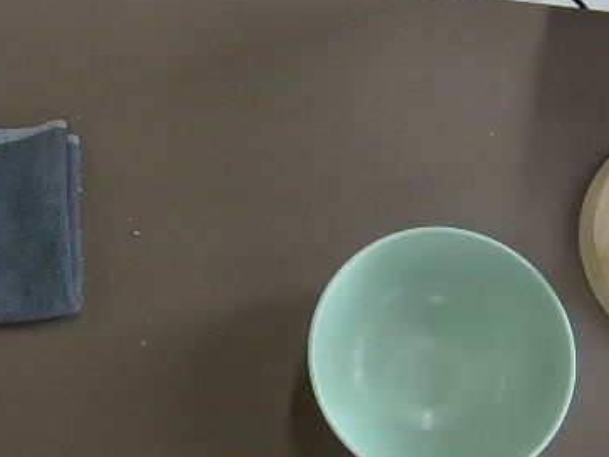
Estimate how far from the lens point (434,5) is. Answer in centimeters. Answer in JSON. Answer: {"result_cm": 51.3}
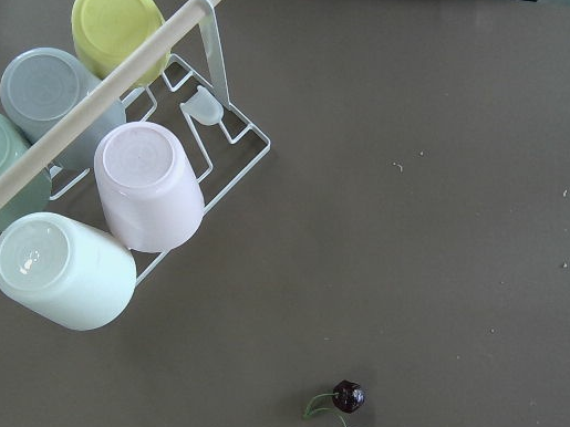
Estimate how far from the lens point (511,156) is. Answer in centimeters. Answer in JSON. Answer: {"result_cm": 51.0}
